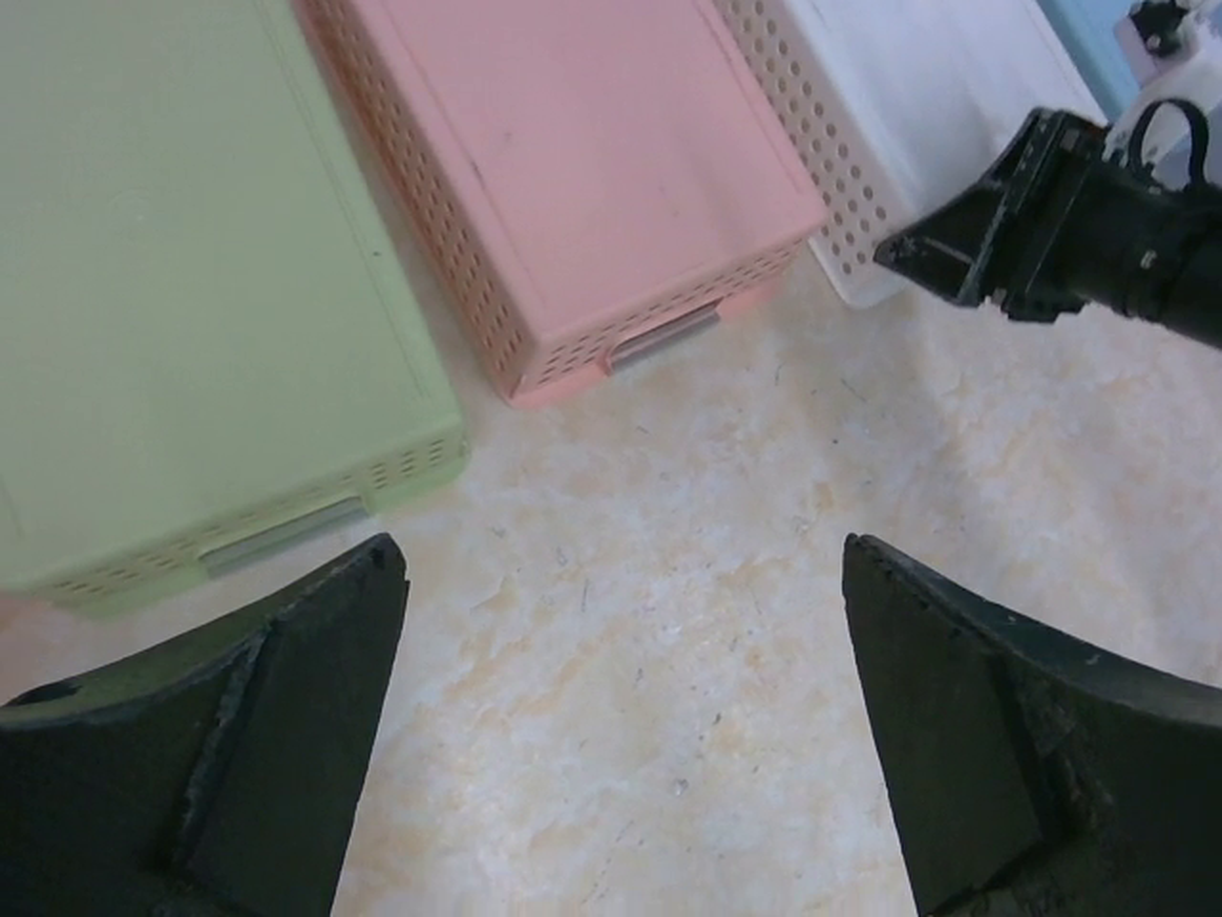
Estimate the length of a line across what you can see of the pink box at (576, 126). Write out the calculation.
Physical span ~ 20.4 cm
Opposite edges: (411, 212), (733, 45)
Apparent span = sqrt((733 - 411)**2 + (212 - 45)**2) = 363 px
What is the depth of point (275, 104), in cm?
34.3
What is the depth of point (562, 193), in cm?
37.3
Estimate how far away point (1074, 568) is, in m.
0.524
